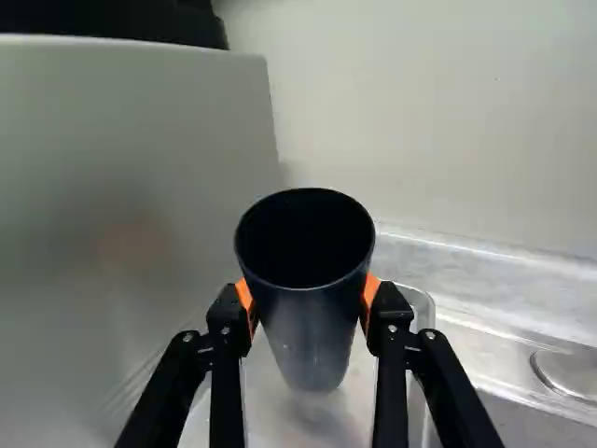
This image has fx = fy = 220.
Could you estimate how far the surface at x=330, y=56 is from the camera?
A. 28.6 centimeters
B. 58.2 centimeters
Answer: A
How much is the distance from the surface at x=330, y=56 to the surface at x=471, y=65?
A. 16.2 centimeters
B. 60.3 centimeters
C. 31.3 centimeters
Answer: A
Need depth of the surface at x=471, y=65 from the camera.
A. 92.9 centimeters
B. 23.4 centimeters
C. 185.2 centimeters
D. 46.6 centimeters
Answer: B
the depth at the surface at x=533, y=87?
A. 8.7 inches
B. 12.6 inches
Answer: A
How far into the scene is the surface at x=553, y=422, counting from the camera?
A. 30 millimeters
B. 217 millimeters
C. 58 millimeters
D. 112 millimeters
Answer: B
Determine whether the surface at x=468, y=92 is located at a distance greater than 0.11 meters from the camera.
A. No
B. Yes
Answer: B
